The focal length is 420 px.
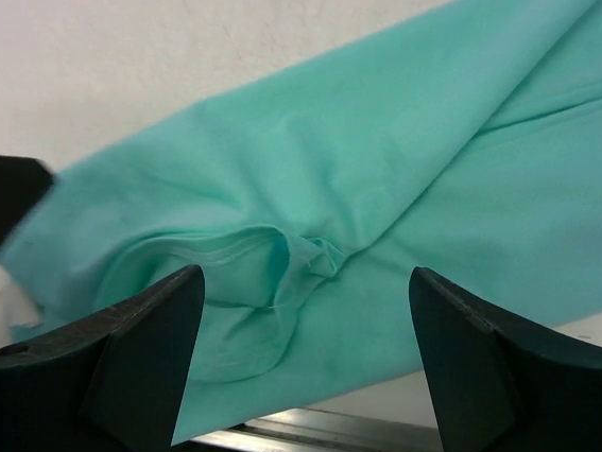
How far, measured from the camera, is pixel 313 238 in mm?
234

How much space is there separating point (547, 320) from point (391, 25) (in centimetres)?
20.1

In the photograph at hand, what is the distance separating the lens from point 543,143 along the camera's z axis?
0.238 meters

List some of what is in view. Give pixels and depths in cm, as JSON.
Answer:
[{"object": "teal-green t-shirt", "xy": [415, 177], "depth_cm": 24.4}]

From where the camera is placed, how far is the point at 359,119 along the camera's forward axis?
0.260 m

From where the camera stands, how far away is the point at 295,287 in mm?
235

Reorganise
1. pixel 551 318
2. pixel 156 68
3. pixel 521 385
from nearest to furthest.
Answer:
1. pixel 521 385
2. pixel 551 318
3. pixel 156 68

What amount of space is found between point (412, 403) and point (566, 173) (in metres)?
0.155

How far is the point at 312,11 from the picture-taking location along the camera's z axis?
0.923ft

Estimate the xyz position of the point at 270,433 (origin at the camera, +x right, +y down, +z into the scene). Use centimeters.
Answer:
(-1.8, 11.8, 23.9)

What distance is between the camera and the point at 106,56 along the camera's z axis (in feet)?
0.996

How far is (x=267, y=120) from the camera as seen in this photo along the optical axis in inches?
10.64

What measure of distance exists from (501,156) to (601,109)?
63mm

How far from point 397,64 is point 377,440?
223 mm

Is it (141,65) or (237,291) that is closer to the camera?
(237,291)

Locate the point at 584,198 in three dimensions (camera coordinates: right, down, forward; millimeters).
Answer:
(158, -15, 228)

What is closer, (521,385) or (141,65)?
(521,385)

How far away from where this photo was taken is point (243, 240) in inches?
8.44
